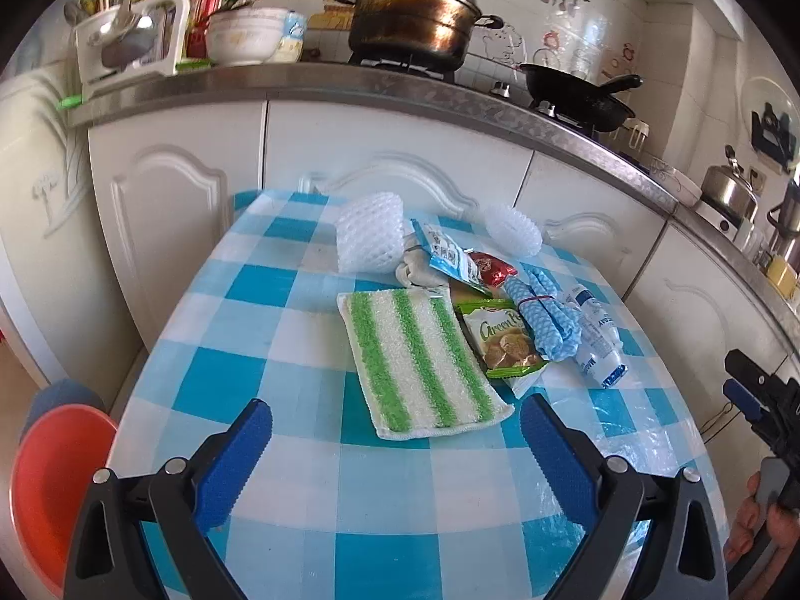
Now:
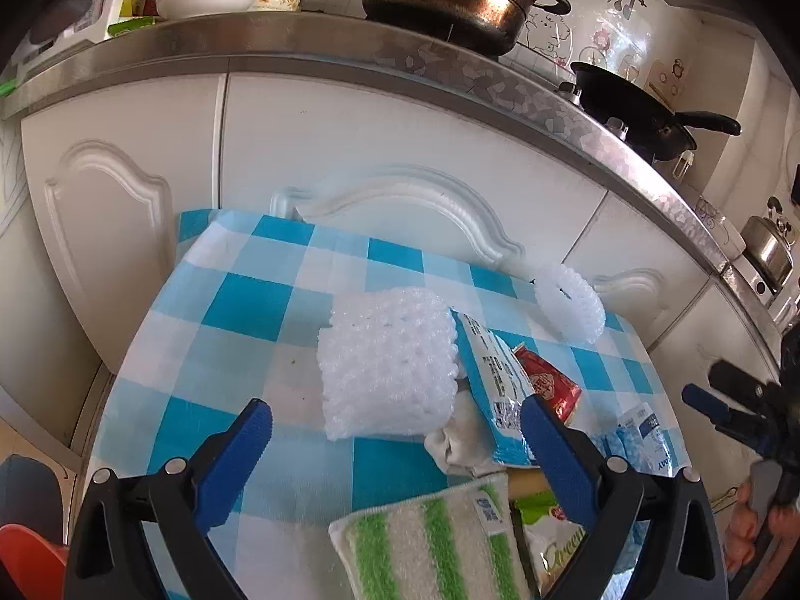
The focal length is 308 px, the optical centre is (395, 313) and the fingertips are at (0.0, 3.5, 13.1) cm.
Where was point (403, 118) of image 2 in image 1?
[381, 122]
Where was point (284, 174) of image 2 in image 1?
[307, 163]
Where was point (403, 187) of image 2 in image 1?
[386, 166]
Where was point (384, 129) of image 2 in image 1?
[369, 130]
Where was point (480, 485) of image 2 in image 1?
[428, 288]
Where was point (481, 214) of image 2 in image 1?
[442, 181]
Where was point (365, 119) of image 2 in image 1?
[357, 125]
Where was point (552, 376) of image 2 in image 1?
[490, 259]
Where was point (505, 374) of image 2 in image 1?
[442, 237]
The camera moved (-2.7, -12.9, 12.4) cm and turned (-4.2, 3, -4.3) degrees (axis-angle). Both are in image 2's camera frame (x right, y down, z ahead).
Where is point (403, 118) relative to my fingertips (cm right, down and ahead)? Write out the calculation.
Match in image 1: (381, 122)
Lens distortion: too large to triangulate
Depth by eye ≈ 22.7 cm
Right of the camera ≈ 0.7 cm
Down from the camera ≈ -16.9 cm
Offset = (right, down, depth) - fingertips = (0.7, -16.9, 22.7) - (0.0, 3.5, 13.1) = (0.7, -20.4, 9.6) cm
Between the fingers? no
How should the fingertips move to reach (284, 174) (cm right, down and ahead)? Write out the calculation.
Match in image 1: (307, 163)
Lens distortion: too large to triangulate
Depth by eye ≈ 25.7 cm
Right of the camera ≈ -10.5 cm
Down from the camera ≈ -13.2 cm
Offset = (right, down, depth) - fingertips = (-10.5, -13.2, 25.7) - (0.0, 3.5, 13.1) = (-10.5, -16.7, 12.6) cm
Between the fingers? no
